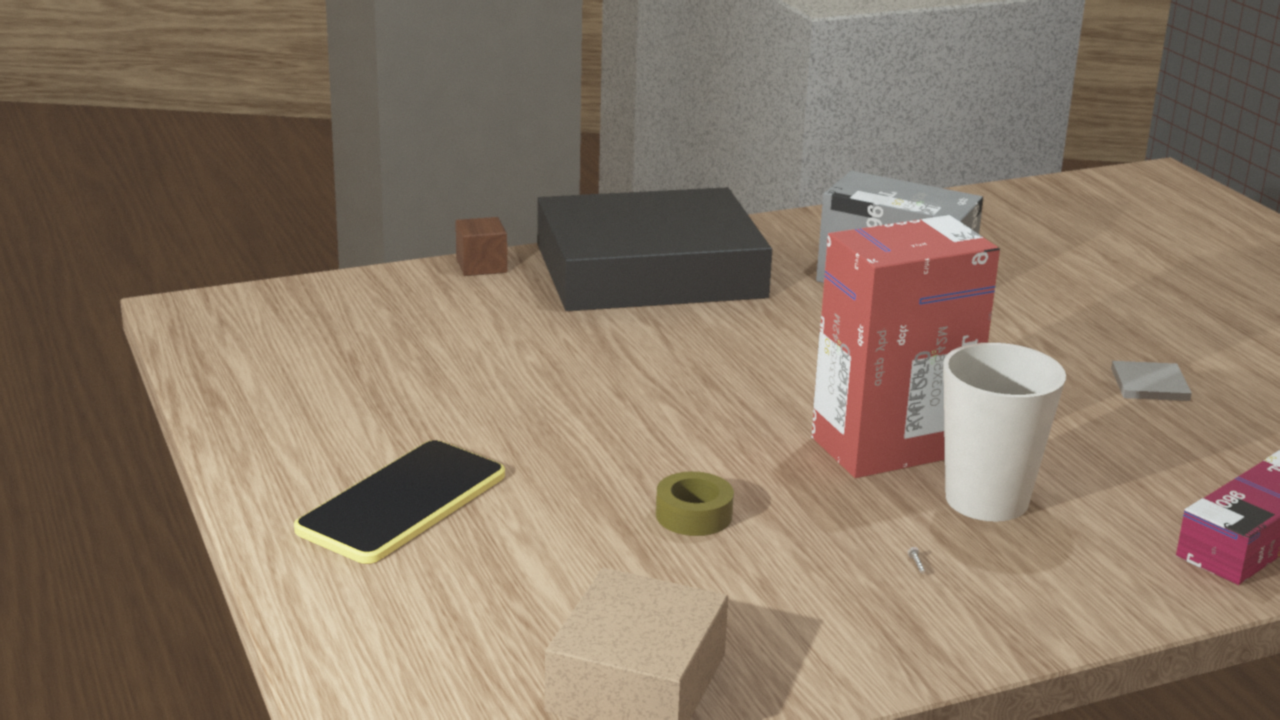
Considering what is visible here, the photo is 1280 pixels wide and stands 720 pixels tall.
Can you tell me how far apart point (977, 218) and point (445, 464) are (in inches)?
20.91

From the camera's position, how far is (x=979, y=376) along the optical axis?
3.935 feet

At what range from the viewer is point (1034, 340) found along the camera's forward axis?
143.1 centimetres

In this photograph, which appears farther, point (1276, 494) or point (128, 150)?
point (128, 150)

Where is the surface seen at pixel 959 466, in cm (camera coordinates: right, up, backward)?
(20.9, -7.0, -117.2)

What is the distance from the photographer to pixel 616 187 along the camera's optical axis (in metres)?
3.581

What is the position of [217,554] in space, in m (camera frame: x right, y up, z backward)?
(-0.266, -0.123, -1.128)

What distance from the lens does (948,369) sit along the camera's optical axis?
45.60 inches

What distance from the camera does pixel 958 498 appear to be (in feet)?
3.887

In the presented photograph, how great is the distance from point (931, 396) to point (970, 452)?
7.3 cm

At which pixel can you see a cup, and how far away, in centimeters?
(997,426), 114.0 centimeters

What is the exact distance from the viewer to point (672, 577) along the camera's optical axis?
1.110 meters

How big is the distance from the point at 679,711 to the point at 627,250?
570mm

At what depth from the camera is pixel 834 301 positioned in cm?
121.2

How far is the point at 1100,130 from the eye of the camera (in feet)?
13.598

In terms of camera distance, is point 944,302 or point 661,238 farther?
point 661,238

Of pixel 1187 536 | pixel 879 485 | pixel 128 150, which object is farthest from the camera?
pixel 128 150

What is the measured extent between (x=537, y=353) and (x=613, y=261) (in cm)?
11.1
